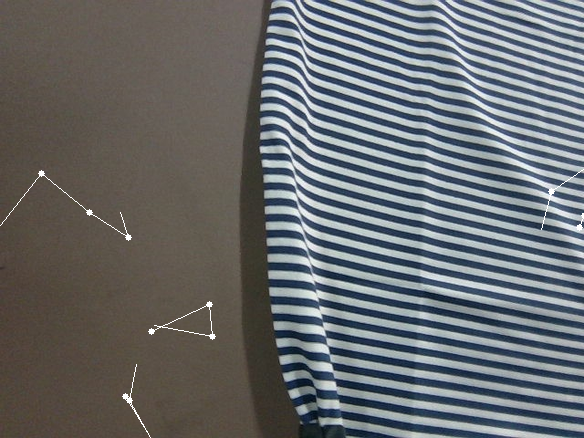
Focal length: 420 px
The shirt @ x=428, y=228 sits 20.2 cm from the camera.
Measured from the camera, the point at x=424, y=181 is 20.6 cm away.
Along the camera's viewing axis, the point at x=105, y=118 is 18.2 cm out.
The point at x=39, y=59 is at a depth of 18.0 cm.
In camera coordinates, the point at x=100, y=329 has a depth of 17.0 cm.
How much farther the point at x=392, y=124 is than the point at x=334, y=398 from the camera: 4.7 cm.
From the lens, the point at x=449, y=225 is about 20.5 cm away.
